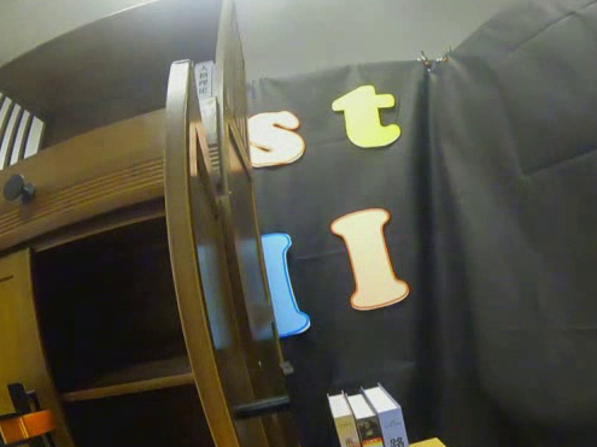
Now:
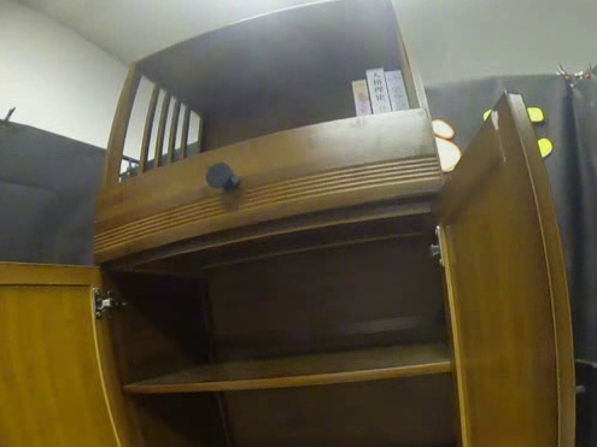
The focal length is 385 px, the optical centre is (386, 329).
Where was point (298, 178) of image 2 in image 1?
[85, 182]
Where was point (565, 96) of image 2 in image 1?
[421, 81]
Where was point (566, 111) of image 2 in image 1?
[420, 96]
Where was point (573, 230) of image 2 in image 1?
[419, 217]
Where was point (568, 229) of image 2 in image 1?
[413, 216]
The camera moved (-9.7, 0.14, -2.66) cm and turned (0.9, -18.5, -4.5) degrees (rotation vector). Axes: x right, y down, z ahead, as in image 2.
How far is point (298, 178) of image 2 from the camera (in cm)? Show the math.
Same point in image 1: (85, 182)
Lens distortion: too large to triangulate
Depth ≈ 39.9 cm
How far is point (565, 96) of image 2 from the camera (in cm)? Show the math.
Same point in image 1: (421, 81)
Lens distortion: too large to triangulate
Depth ≈ 102.0 cm
